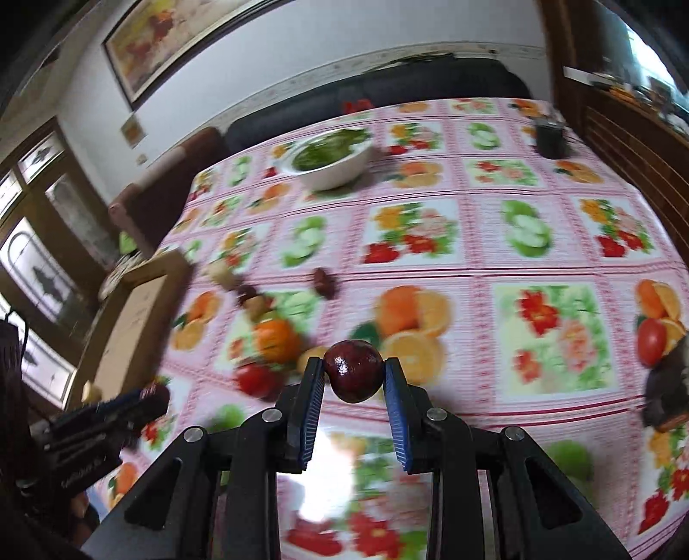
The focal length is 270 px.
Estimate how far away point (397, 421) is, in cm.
7.9
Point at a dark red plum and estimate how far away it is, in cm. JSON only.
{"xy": [353, 371], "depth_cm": 11.4}
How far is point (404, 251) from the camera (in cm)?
24.7
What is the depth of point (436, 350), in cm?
17.7
